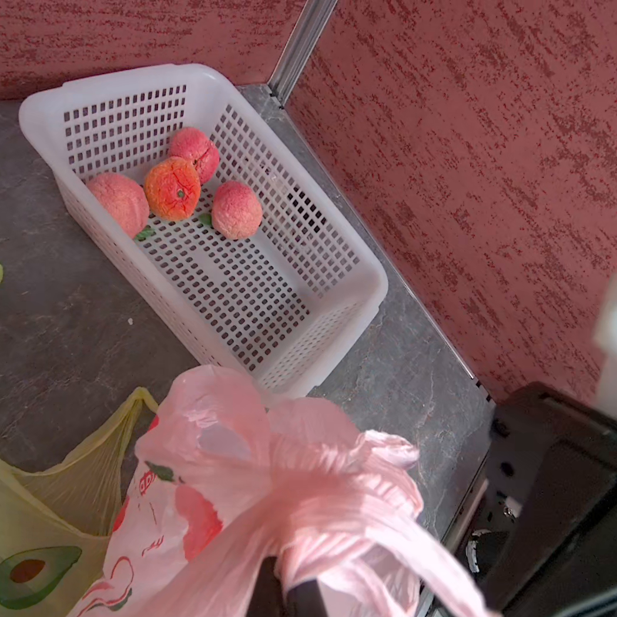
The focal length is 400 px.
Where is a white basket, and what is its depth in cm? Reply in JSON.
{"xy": [267, 304], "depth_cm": 51.8}
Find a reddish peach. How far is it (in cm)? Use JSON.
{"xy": [193, 145], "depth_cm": 48.3}
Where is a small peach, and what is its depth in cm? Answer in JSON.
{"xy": [173, 187], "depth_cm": 44.5}
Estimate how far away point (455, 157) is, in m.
0.638
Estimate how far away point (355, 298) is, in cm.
50.5
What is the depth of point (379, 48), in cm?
64.6
